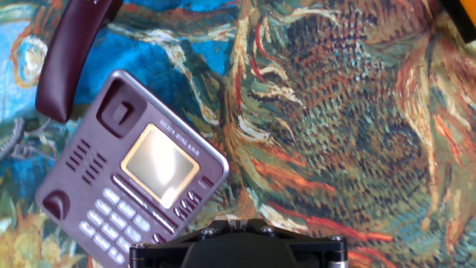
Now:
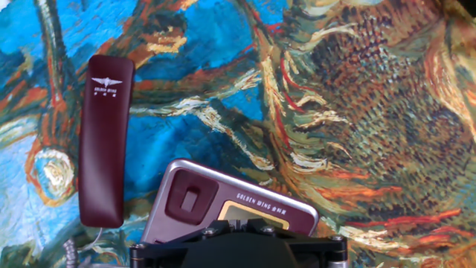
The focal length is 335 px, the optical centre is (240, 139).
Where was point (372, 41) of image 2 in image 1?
[351, 33]
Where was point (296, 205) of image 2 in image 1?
[211, 151]
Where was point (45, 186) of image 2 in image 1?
[21, 67]
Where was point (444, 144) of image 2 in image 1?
[395, 161]
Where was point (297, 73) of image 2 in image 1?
[269, 41]
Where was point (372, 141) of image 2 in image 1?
[321, 132]
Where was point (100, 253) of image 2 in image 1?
[43, 143]
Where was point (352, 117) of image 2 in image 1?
[307, 102]
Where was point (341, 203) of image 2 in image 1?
[269, 181]
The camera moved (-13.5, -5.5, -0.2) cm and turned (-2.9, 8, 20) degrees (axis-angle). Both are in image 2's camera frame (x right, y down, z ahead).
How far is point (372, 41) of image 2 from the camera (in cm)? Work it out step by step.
Same point in image 1: (351, 33)
Lens distortion: small
Without the rotation = (351, 33) rotated by (2.9, -8, -20) degrees = (259, -6)
Parallax in x = 259 - 372 = -113 px
Pixels from centre = 259 - 240 = 19 px
Depth = (focal length × move right - pixels from centre × move ahead) / parallax = (335 × (-13.5) - 19 × (-0.2)) / (-113) = (-4522.5 - (-3.8)) / (-113) = -4518.7 / (-113) = 40.0 cm
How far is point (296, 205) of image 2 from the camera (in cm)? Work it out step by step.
Same point in image 1: (211, 151)
Lens distortion: small
Without the rotation = (211, 151) rotated by (2.9, -8, -20) degrees = (167, 152)
Parallax in x = 167 - 296 = -129 px
Pixels from centre = 167 - 240 = -73 px
Depth = (focal length × move right - pixels from centre × move ahead) / parallax = (335 × (-13.5) - (-73) × (-0.2)) / (-129) = (-4522.5 - 14.6) / (-129) = -4537.1 / (-129) = 35.2 cm
